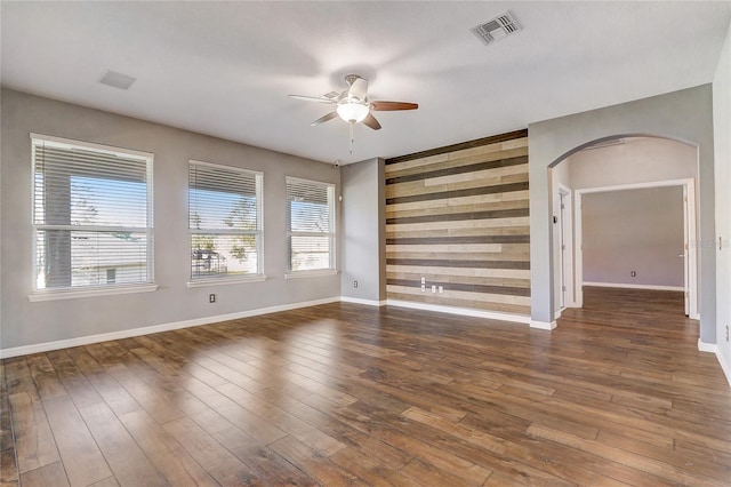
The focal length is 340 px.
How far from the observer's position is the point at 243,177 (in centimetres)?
538

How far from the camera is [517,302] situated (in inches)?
191

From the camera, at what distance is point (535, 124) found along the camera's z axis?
14.7 feet

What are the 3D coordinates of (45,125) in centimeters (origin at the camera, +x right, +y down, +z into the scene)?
(-342, -126, 365)

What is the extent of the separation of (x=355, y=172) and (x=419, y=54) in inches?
152

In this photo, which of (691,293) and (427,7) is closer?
(427,7)

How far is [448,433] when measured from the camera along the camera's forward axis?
200 centimetres

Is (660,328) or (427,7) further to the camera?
(660,328)

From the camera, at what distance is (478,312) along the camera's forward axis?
17.2 feet

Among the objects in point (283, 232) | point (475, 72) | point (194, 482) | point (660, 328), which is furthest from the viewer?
point (283, 232)

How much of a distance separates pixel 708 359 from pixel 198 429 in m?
4.36

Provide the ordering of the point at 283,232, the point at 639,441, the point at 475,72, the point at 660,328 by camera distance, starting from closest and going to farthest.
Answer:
the point at 639,441, the point at 475,72, the point at 660,328, the point at 283,232

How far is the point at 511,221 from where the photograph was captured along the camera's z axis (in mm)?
4922

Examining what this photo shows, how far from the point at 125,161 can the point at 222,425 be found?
3656 mm

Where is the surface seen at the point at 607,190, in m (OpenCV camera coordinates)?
(4.33, -0.95, 6.12)

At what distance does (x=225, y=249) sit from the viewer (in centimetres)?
518

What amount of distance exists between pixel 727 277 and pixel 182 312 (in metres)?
5.81

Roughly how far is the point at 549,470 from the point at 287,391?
5.78ft

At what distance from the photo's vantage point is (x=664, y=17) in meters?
2.39

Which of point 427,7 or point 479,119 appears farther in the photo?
point 479,119

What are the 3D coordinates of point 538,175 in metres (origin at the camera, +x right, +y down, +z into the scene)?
(2.28, -0.89, 4.49)

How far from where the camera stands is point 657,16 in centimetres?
238

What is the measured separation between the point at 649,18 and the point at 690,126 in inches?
67.3
